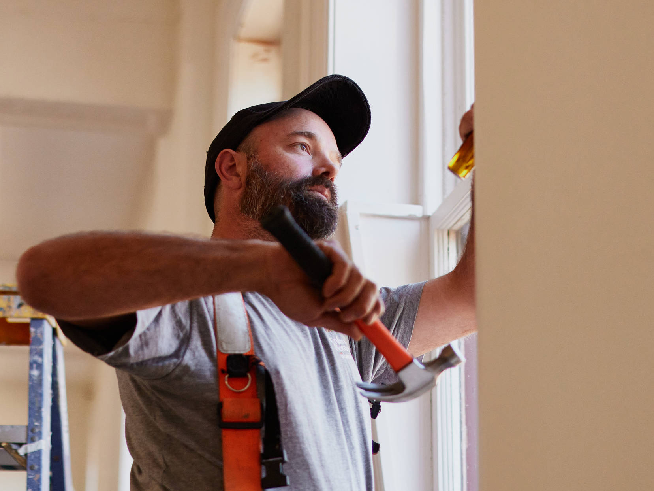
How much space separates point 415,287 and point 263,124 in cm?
48

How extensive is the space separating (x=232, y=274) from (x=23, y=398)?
304 inches

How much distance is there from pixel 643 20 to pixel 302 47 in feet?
6.17

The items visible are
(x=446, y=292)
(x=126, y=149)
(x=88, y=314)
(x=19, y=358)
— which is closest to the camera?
(x=88, y=314)

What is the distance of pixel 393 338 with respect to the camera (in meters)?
0.99

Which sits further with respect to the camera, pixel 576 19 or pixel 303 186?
pixel 303 186

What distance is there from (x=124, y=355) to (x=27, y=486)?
3.89ft

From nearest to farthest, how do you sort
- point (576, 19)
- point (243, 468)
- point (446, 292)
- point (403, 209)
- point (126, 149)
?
1. point (576, 19)
2. point (243, 468)
3. point (446, 292)
4. point (403, 209)
5. point (126, 149)

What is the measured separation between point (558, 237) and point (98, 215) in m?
5.88

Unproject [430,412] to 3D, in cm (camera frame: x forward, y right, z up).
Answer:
(211, 23, -37)

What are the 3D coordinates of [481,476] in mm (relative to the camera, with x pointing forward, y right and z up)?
(847, 139, -208)

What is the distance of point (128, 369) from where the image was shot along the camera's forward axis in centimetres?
132

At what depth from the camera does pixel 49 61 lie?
174 inches

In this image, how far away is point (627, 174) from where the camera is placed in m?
0.76

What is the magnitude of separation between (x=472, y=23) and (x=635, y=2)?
1530mm

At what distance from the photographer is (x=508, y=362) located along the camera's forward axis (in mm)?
826

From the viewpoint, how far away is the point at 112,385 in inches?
232

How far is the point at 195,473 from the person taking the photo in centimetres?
136

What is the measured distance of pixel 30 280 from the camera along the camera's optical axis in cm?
108

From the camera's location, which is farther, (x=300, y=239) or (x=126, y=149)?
(x=126, y=149)

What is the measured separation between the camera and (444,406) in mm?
2086

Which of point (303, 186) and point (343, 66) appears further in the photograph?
point (343, 66)

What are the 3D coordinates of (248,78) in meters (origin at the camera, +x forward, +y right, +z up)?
(3.81, -0.32, 0.69)
